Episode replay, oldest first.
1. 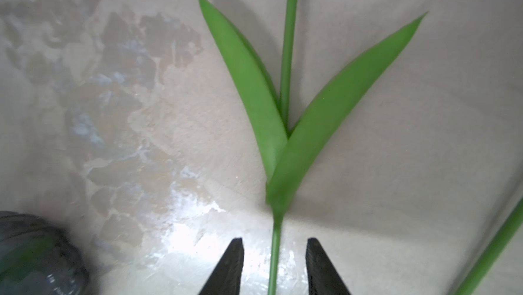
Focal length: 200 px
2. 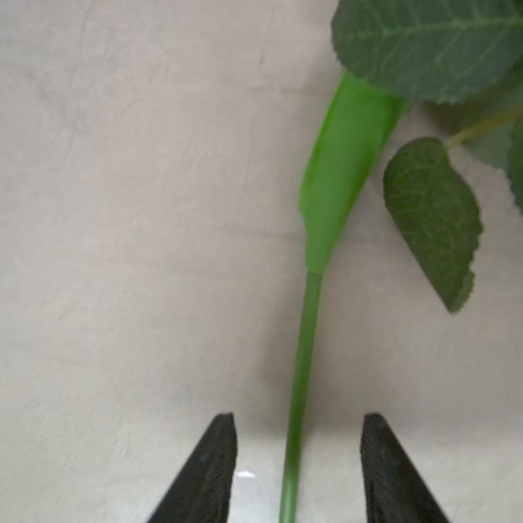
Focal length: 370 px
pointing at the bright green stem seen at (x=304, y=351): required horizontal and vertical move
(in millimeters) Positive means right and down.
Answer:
[+3, -6]
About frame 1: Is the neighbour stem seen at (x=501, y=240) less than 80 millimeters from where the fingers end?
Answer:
No.
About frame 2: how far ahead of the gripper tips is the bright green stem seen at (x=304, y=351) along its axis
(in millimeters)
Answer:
24
